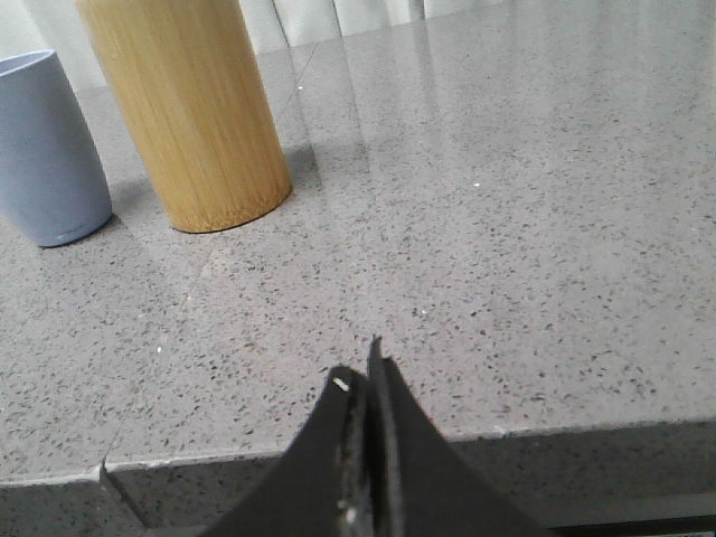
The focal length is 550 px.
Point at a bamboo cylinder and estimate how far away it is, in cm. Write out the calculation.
Pixel: (185, 106)
Edges: (127, 125), (259, 72)
Apparent span = √((259 − 127)² + (125 − 72)²) = 142 px
Actual span ≈ 7.7 cm
Distance from the camera = focal length × actual span / apparent span = 550 × 7.7 / 142 = 29.8 cm
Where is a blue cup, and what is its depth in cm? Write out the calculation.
Pixel: (46, 152)
Edges: (18, 55), (65, 244)
Apparent span = √((65 − 18)² + (244 − 55)²) = 195 px
Actual span ≈ 12.3 cm
Distance from the camera = focal length × actual span / apparent span = 550 × 12.3 / 195 = 34.7 cm
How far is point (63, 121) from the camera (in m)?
0.325
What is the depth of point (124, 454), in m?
0.195
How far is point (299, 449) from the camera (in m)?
0.081
